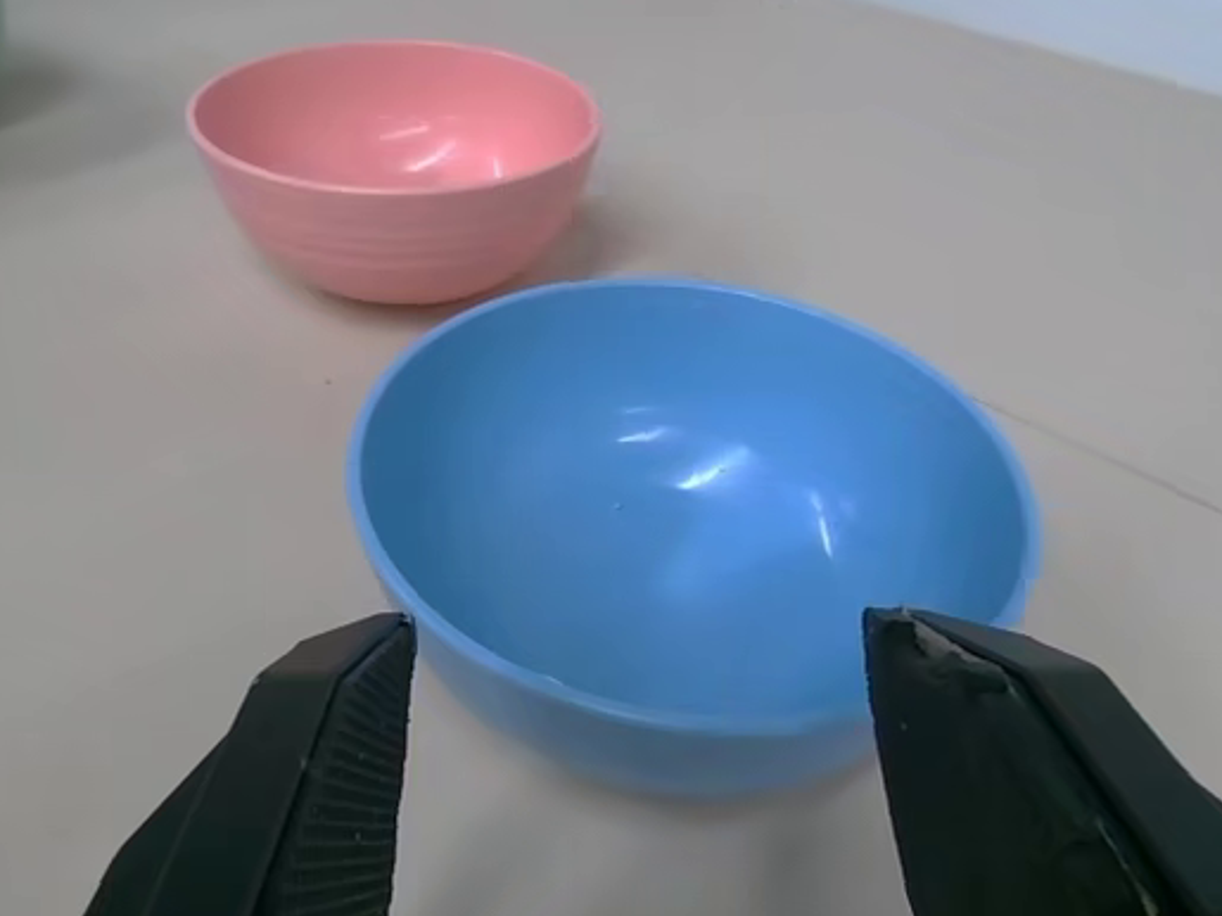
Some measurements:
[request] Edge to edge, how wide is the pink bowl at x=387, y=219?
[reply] 11.6 centimetres.
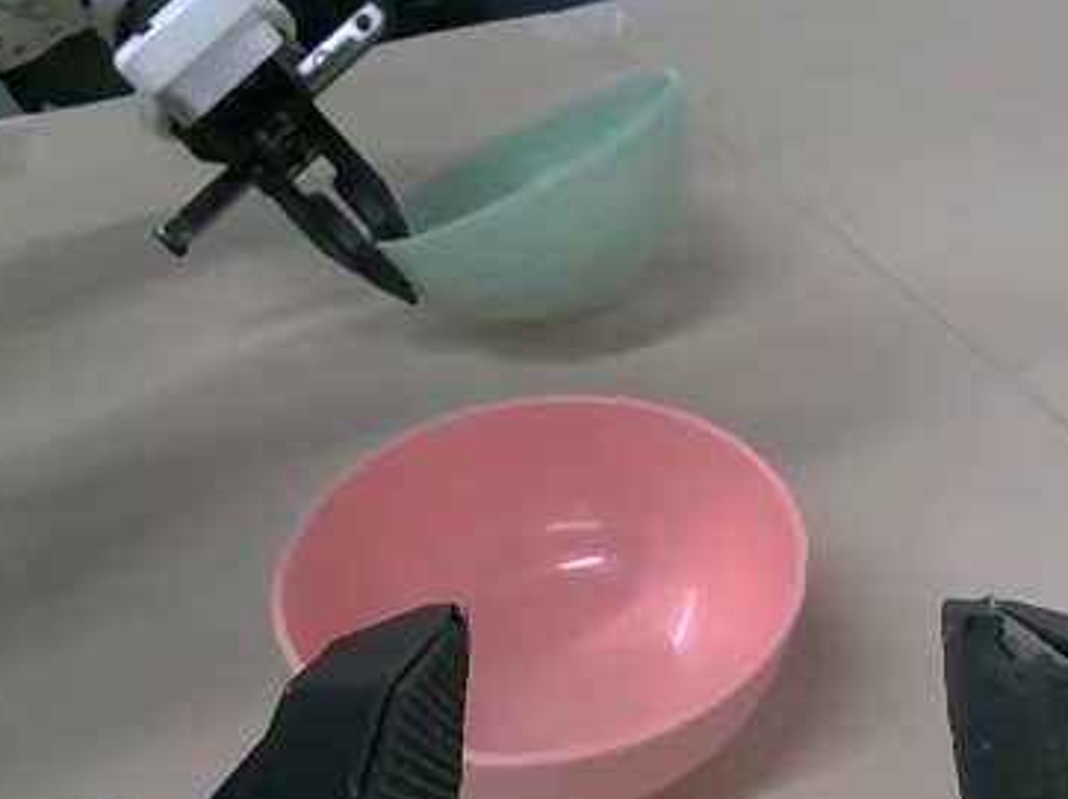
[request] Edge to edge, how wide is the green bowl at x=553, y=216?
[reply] 11.7 centimetres.
